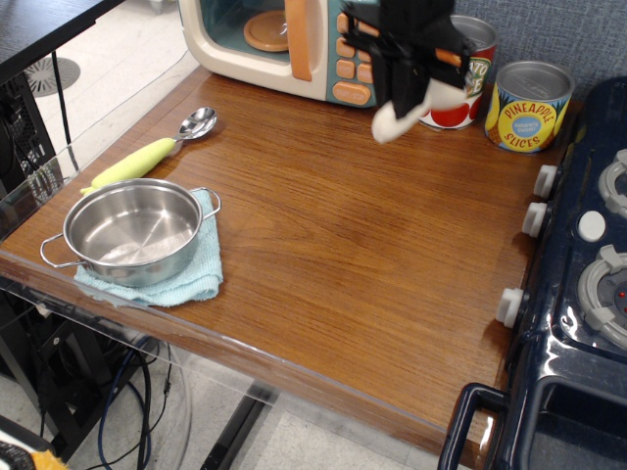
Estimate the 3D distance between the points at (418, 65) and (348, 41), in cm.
6.7
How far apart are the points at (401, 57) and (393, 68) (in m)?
0.014
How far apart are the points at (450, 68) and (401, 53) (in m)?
0.036
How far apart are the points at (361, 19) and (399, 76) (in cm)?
4.9
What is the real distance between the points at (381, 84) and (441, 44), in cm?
5.8
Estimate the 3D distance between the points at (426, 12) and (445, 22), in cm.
2.2
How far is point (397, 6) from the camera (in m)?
0.364
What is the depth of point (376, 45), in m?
0.399
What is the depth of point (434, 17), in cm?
37.5
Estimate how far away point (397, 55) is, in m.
0.398
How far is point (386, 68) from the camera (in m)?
0.403
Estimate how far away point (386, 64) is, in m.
0.401
